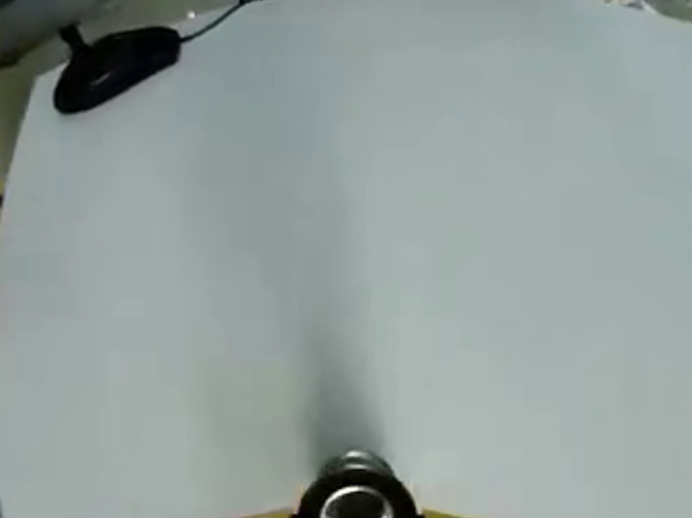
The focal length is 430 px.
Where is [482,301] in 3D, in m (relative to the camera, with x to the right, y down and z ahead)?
(0.071, 0.021, 0.218)

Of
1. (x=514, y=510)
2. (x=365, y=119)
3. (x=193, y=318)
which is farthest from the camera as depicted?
(x=365, y=119)

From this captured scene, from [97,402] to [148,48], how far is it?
0.838 feet

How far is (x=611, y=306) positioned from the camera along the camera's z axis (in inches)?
8.55

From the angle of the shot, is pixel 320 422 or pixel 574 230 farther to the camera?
pixel 574 230

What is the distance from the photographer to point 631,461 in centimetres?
18.0

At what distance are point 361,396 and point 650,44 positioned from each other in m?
0.459

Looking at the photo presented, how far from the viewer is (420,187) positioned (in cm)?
24.7

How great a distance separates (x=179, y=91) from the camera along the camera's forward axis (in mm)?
286

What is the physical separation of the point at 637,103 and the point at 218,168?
0.333m

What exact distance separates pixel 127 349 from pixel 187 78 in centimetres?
20.1

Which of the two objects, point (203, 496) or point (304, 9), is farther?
point (304, 9)

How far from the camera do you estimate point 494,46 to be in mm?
306

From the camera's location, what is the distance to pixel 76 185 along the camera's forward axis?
10.04 inches

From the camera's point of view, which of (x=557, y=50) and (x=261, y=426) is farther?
(x=557, y=50)

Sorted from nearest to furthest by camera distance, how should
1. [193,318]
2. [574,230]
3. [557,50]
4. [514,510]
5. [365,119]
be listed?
[514,510], [193,318], [574,230], [365,119], [557,50]

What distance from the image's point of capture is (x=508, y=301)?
0.218 meters

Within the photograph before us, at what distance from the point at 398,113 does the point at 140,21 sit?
5.252 ft

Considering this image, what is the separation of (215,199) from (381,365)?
13.3 centimetres

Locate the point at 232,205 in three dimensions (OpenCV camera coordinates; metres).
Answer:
(-0.064, -0.032, 0.243)

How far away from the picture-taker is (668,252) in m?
0.233

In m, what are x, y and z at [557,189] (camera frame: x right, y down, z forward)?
(0.132, -0.048, 0.249)

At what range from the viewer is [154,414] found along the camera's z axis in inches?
7.64
